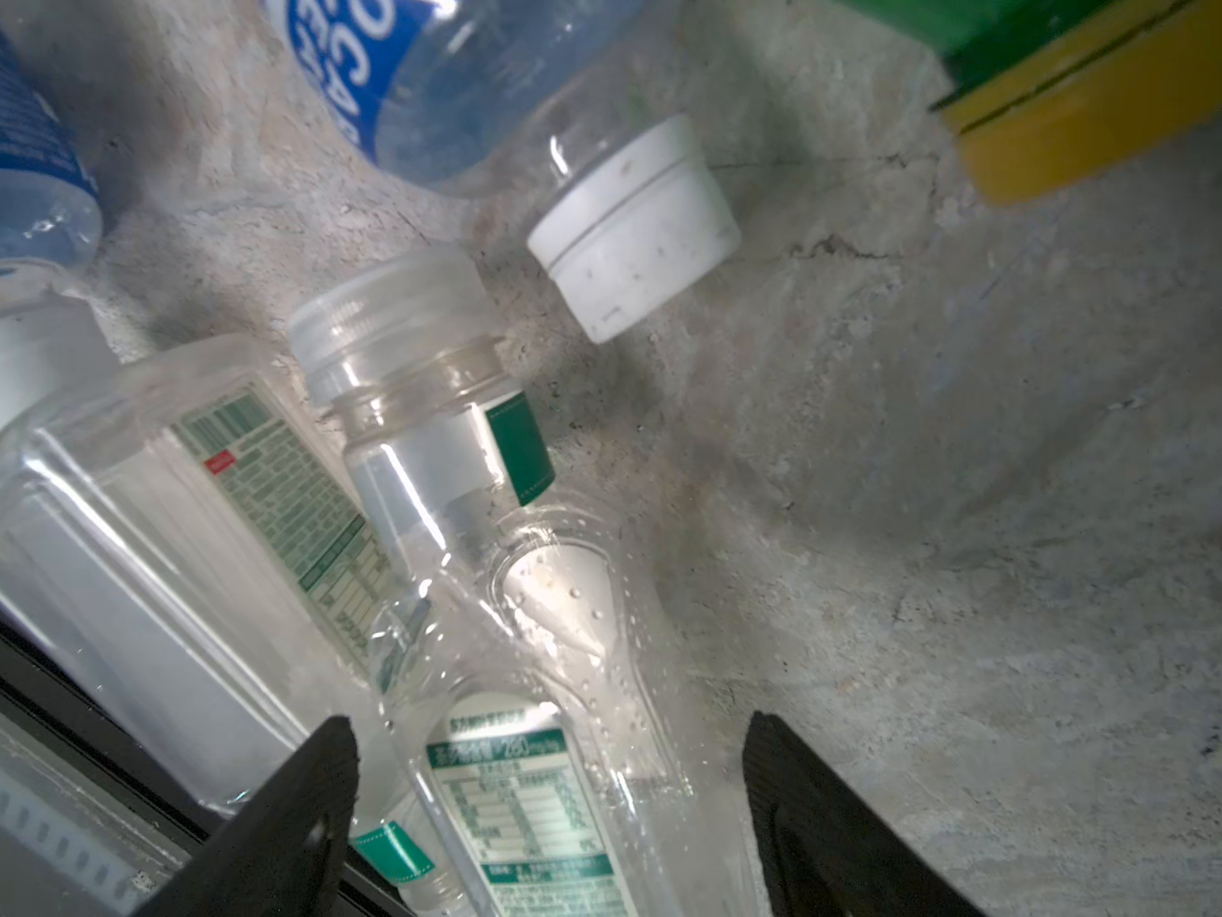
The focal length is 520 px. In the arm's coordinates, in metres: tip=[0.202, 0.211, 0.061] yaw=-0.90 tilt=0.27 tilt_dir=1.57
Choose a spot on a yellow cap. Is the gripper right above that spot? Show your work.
Yellow cap: at (1155, 62)
Going straight down, the gripper lands at: (541, 746)
Gap right in the image ≈ 0.071 m
Gap up in the image ≈ 0.099 m
Image right, in the arm's axes = (cos(yaw), sin(yaw)) = (cos(-0.90), sin(-0.90)) = (0.622, -0.783)
Image up, in the arm's axes = (-sin(yaw), cos(yaw)) = (0.783, 0.622)
Move = gap right × image right + gap up × image up = 0.071 × (0.622, -0.783) + 0.099 × (0.783, 0.622) = (0.122, 0.006) m
Target = tip + move = (0.202, 0.211) + (0.122, 0.006) = (0.324, 0.217) m
Distance to move = √(0.122² + 0.006²) = 0.122 m
Lined up (within 0.02 m)? 0.122 ≥ 0.02, so no
